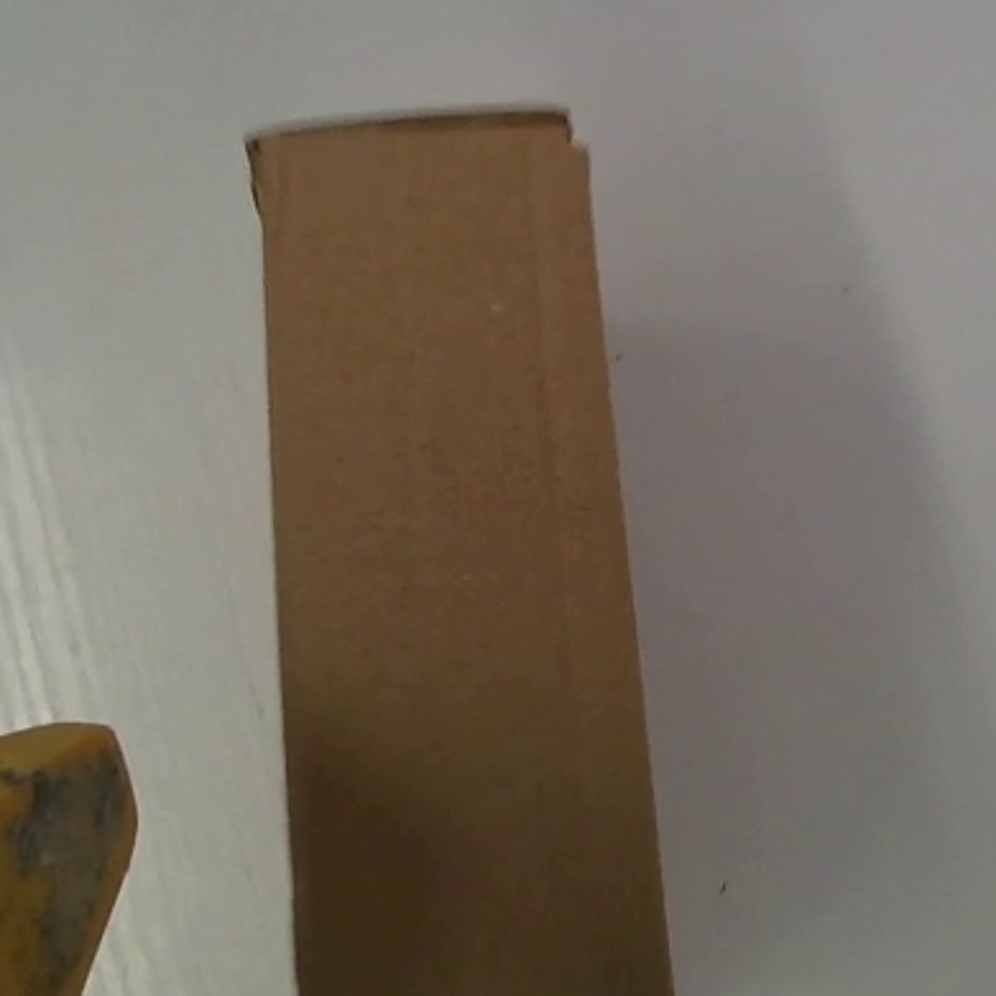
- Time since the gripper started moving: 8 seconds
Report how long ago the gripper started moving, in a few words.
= 8 seconds ago
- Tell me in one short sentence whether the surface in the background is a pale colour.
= Yes, the background surface is a pale whitish grey.
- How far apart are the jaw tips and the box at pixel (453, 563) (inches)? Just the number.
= 1.1
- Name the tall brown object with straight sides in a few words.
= A cardboard box
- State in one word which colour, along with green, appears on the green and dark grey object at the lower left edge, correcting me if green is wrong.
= Yellow
